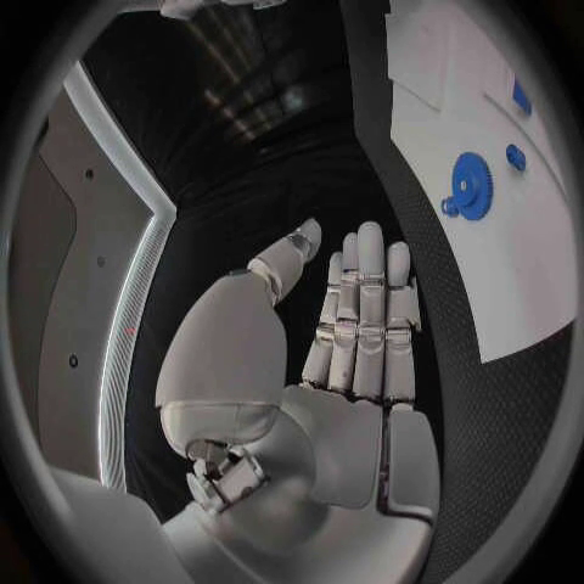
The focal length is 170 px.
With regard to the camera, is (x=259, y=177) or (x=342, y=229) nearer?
(x=342, y=229)

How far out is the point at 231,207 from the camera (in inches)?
45.54

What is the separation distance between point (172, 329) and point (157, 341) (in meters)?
0.25

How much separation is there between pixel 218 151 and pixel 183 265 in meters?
0.81

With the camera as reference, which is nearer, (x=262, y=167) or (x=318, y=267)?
(x=318, y=267)

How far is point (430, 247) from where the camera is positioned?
23.2 centimetres

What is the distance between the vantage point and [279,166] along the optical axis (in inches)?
43.58

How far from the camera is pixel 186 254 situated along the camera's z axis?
3.996ft

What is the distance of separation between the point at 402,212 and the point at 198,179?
1.70 m

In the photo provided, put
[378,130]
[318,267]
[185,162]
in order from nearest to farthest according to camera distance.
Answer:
[378,130] < [318,267] < [185,162]

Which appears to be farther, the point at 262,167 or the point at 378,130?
the point at 262,167

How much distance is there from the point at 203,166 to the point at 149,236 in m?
0.81

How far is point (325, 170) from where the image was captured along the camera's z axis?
0.95 m

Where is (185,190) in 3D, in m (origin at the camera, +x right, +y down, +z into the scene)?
(-1.145, -0.862, 1.402)

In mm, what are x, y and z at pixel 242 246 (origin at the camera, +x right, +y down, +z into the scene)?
(-327, -235, 1001)

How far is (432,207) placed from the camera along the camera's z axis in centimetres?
20.1

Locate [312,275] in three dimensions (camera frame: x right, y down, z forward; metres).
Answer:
(0.080, -0.067, 0.783)

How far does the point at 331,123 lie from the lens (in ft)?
3.02

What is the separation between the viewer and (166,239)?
1454mm

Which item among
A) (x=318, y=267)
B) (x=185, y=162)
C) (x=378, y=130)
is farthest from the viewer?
(x=185, y=162)

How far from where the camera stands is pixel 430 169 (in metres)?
0.18

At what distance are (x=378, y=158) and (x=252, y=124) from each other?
104.5 centimetres

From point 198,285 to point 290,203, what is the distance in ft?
2.49
